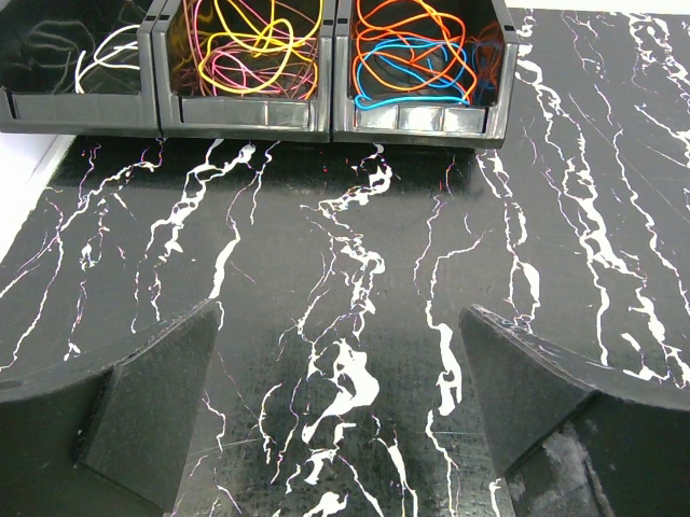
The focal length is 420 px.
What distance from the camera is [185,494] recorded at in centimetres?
20.2

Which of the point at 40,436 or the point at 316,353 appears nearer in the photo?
the point at 40,436

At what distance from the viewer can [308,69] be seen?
1.189 feet

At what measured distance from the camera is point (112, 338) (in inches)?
9.66

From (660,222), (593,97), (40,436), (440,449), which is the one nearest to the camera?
(40,436)

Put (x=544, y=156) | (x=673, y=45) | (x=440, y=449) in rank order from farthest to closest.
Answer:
(x=673, y=45) → (x=544, y=156) → (x=440, y=449)

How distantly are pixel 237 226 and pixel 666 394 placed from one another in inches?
10.18

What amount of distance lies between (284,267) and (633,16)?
45.7 centimetres

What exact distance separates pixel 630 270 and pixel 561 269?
0.045 metres

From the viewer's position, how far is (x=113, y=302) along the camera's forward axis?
0.847ft

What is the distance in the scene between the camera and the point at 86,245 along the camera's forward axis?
0.922 feet

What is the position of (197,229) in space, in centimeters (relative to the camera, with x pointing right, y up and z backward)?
(-10.2, 2.2, -28.8)

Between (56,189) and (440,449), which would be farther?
(56,189)

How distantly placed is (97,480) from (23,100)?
31.9 cm

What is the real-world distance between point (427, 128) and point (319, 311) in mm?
145

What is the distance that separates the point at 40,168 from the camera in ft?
1.042

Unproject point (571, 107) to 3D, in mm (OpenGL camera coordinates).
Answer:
(193, 133, -357)

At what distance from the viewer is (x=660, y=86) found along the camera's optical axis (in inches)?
14.66

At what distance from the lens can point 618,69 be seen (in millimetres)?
386

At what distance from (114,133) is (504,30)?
11.05 inches

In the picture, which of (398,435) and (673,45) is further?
(673,45)

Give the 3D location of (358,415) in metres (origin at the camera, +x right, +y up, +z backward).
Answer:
(0.006, -0.081, -0.222)

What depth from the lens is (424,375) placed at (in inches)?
9.20
